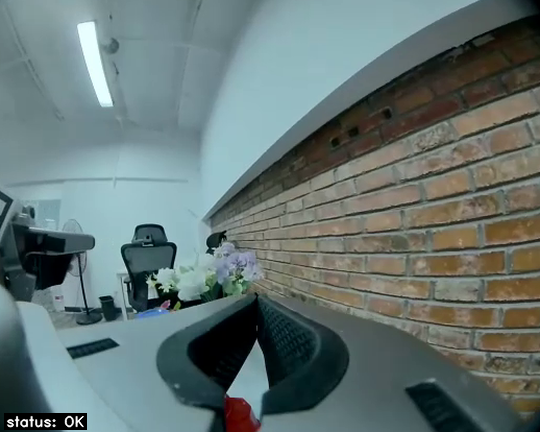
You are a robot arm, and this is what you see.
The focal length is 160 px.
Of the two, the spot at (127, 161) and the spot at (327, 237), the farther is the spot at (127, 161).
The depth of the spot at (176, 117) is 2279 mm.
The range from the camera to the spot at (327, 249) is 547 mm.
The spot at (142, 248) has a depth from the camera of 1150 mm.
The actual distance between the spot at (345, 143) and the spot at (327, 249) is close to 371 mm.
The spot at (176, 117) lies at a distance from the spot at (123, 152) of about 1119 mm.
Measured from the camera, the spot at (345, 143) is 478 mm away.
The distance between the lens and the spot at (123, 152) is 1953 mm.
